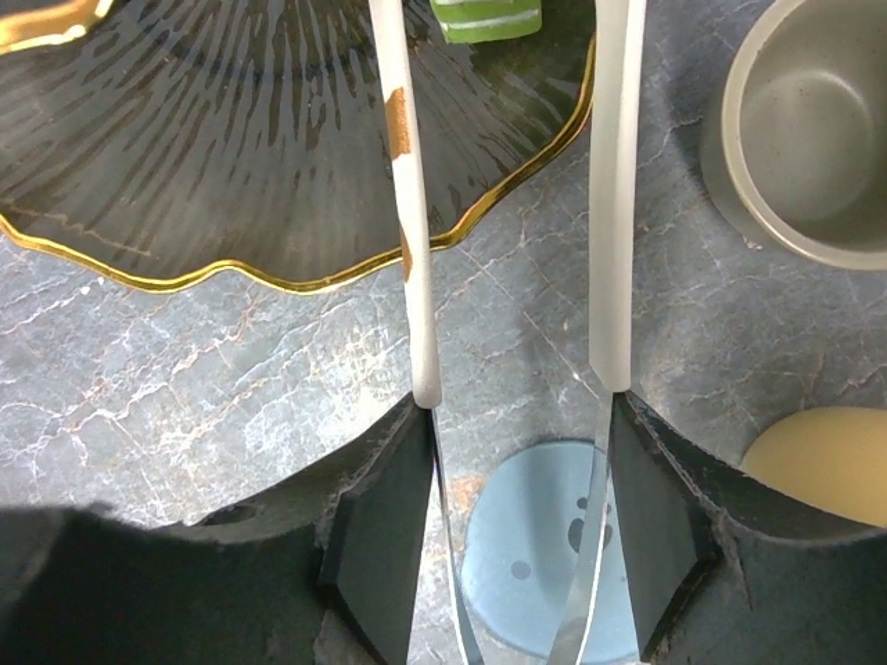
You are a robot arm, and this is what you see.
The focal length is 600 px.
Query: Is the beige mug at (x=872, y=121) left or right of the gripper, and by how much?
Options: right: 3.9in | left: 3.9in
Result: right: 3.9in
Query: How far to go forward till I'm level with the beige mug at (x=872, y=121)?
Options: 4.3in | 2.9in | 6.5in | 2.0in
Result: 2.9in
